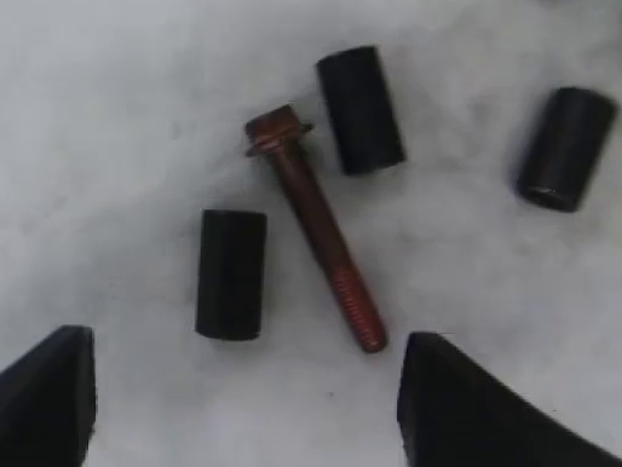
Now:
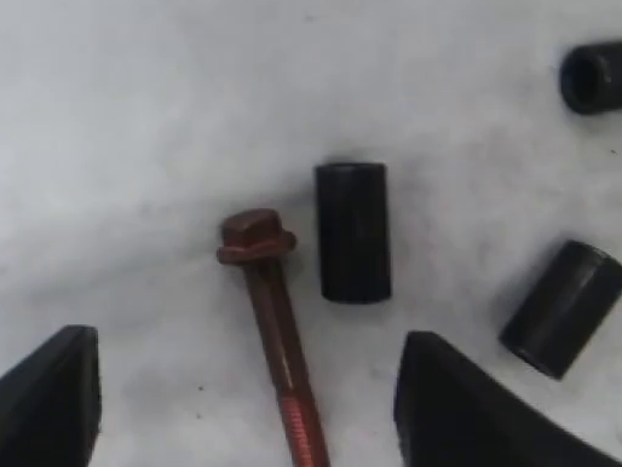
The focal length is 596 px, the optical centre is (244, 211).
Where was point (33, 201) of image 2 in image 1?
[79, 136]
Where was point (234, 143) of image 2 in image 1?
[241, 58]
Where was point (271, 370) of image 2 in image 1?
[313, 248]
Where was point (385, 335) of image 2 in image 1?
[409, 207]
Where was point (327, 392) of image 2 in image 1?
[368, 267]
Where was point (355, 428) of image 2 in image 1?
[400, 297]
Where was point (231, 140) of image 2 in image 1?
[239, 56]
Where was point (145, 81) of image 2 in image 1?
[156, 18]
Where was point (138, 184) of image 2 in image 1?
[166, 107]
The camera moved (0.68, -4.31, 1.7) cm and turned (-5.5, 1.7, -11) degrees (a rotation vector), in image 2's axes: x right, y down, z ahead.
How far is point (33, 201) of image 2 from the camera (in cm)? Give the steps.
Match in image 1: (79, 136)
Lens distortion: small
With the camera's turn undone = (79, 136) rotated by (5.5, -1.7, 11) degrees = (80, 43)
Shift in y = 43 - 201 = -158 px
Pixels from centre = 43 - 211 = -168 px
Depth = (focal length * move down - pixels from centre * move ahead) / shift = (596 * (-4.31) - (-168) * 1.7) / (-158) = (-2568.76 - (-285.6)) / (-158) = -2283.16 / (-158) = 14.5 cm
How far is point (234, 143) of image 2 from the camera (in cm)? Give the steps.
Match in image 1: (241, 58)
Lens distortion: small
With the camera's turn undone = (241, 58) rotated by (5.5, -1.7, 11) degrees = (259, -4)
Shift in y = -4 - 143 = -147 px
Pixels from centre = -4 - 211 = -215 px
Depth = (focal length * move down - pixels from centre * move ahead) / shift = (596 * (-4.31) - (-215) * 1.7) / (-147) = (-2568.76 - (-365.5)) / (-147) = -2203.26 / (-147) = 15.0 cm
